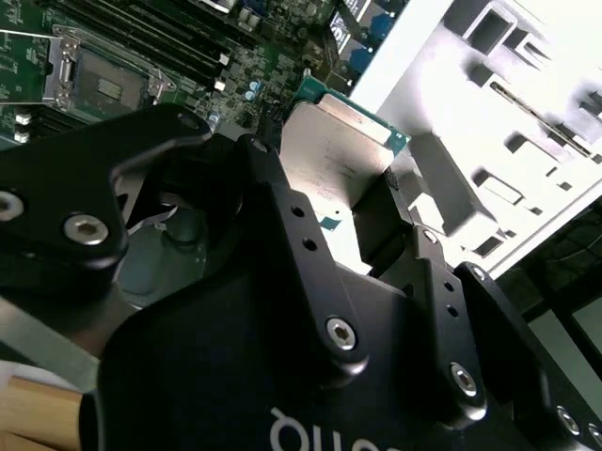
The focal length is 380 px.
Q: which one closer to camera, pixel (562, 250) or pixel (96, 37)?
A: Of pixel (96, 37) and pixel (562, 250), the one nearer the lens is pixel (96, 37).
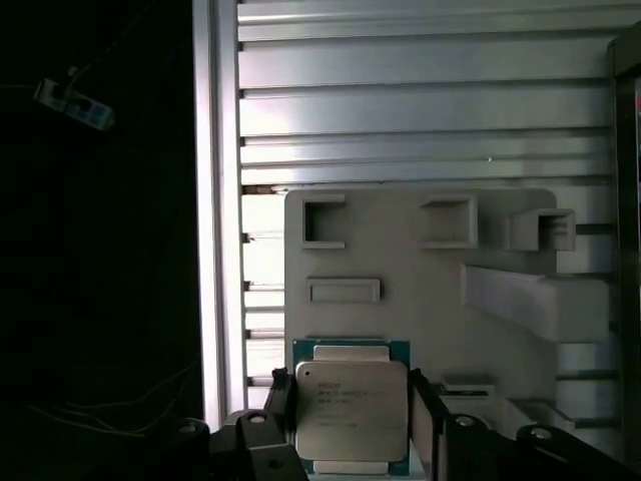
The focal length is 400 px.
Q: which one closer to camera, pixel (213, 317) or pixel (155, 262)?
A: Of pixel (155, 262) and pixel (213, 317), the one nearer the lens is pixel (213, 317).
